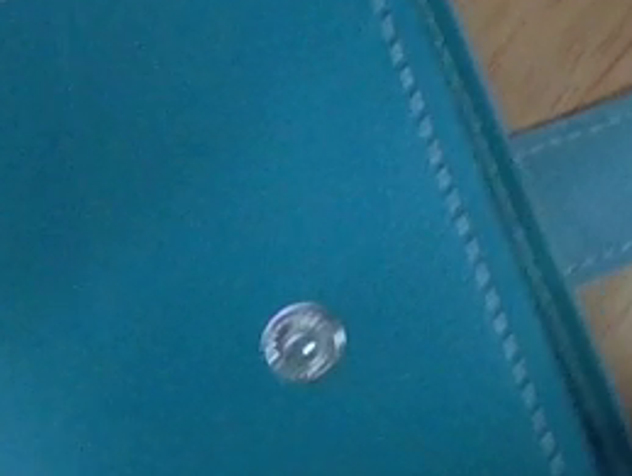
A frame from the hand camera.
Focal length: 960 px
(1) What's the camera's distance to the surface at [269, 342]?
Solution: 108 millimetres
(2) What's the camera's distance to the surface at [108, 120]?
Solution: 109 millimetres
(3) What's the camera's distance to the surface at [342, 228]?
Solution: 106 millimetres
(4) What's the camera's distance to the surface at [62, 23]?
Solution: 110 millimetres
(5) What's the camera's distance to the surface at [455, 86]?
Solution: 106 millimetres
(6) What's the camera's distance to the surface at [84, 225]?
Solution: 111 millimetres
